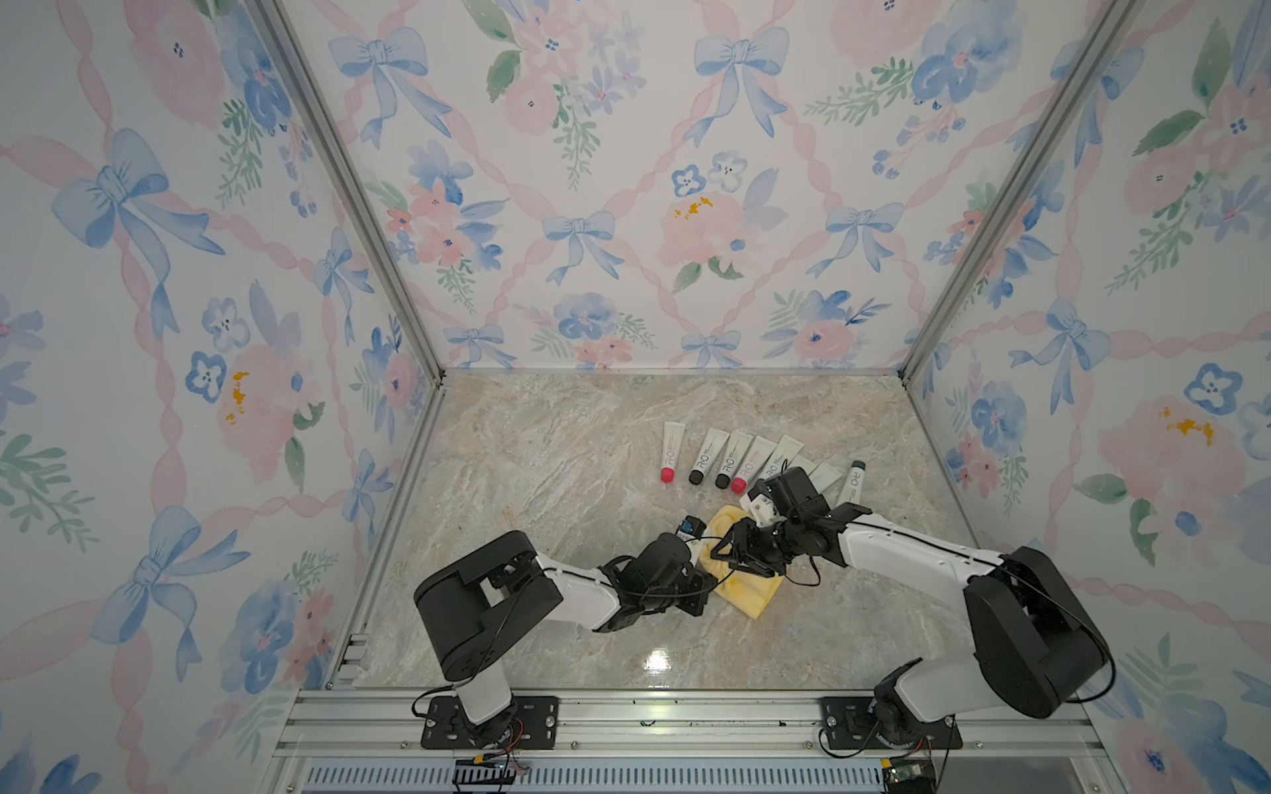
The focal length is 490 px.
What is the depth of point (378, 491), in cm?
102.3
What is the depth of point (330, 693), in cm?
82.3
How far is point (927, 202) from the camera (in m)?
0.938
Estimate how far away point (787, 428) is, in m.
1.130
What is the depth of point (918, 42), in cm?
75.1
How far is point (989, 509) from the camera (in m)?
0.986
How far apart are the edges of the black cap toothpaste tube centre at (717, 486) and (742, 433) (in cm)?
14.7
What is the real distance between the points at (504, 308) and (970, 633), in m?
1.018
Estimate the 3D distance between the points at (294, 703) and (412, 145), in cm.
93.6
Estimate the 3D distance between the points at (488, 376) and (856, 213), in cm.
89.0
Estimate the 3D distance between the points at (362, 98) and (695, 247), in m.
0.622
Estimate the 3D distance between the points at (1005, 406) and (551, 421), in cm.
92.4
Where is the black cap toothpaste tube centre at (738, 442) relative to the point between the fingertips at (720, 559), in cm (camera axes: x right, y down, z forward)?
7.3, -19.6, 21.7
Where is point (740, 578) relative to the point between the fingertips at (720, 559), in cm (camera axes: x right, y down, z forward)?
3.5, 3.4, 0.0
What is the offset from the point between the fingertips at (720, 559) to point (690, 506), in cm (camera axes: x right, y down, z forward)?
-4.0, -7.1, 13.2
